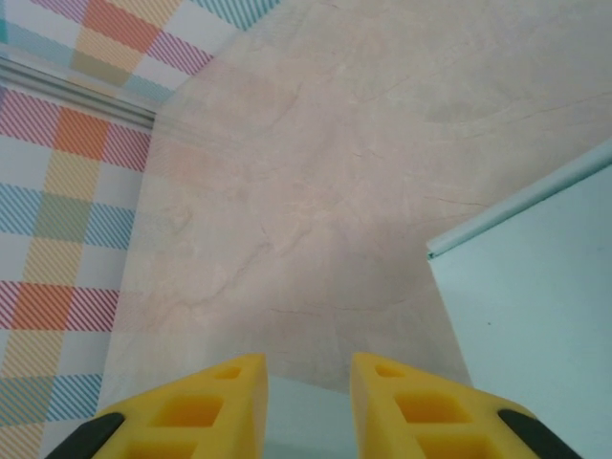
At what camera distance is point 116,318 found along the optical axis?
0.724 meters

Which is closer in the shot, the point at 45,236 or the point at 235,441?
the point at 235,441

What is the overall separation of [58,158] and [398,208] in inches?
29.44

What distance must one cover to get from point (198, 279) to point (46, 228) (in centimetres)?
46.5

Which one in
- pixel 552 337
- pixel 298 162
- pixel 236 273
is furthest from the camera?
pixel 236 273

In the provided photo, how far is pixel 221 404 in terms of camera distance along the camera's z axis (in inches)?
2.67

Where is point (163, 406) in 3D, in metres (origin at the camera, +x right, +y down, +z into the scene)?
(-0.025, 0.032, 0.068)

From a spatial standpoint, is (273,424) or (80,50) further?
(80,50)

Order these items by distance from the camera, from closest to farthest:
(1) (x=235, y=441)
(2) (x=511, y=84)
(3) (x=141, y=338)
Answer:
(1) (x=235, y=441) → (2) (x=511, y=84) → (3) (x=141, y=338)

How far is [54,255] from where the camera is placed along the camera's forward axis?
2.382ft

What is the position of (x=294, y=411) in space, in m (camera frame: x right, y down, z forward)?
(-0.005, 0.129, 0.267)

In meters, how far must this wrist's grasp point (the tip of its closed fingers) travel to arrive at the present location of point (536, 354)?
0.078

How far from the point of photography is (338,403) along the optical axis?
0.236 meters

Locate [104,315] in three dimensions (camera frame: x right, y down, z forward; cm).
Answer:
(-41.1, 17.6, 78.0)

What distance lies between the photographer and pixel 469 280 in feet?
0.460

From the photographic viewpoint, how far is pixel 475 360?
0.437 feet

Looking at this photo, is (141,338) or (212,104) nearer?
(212,104)

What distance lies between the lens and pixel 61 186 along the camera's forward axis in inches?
28.94

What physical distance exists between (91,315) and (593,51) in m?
0.859

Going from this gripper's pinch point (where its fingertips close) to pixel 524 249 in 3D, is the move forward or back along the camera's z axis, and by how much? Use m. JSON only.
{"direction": "forward", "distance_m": 0.034}

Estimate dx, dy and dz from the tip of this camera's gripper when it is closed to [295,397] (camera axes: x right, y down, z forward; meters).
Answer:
(-0.006, 0.084, 0.176)

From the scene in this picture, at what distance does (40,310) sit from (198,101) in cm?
50.9

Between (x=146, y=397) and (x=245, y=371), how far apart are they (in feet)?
0.064

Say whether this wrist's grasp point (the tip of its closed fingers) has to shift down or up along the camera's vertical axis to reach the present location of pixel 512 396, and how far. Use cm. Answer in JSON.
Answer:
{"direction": "down", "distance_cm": 1.9}

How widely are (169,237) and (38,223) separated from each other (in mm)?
343

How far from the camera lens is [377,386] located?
0.071 meters

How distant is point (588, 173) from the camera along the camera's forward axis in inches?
4.60
